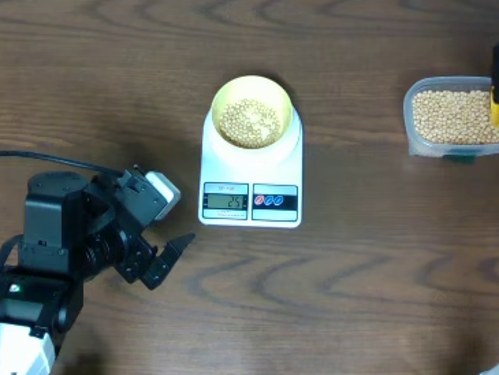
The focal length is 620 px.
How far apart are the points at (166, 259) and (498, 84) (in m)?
0.42
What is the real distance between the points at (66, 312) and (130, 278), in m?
0.16
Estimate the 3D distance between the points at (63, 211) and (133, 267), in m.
0.15
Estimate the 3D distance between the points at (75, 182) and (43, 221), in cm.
5.1
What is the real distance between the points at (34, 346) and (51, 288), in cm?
5.9
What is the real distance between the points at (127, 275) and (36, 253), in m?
0.14
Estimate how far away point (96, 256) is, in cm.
65.7
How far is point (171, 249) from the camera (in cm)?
70.3
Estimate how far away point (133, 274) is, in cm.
71.2
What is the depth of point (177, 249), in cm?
70.2
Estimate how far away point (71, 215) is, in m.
0.60
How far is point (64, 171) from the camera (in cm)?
63.0
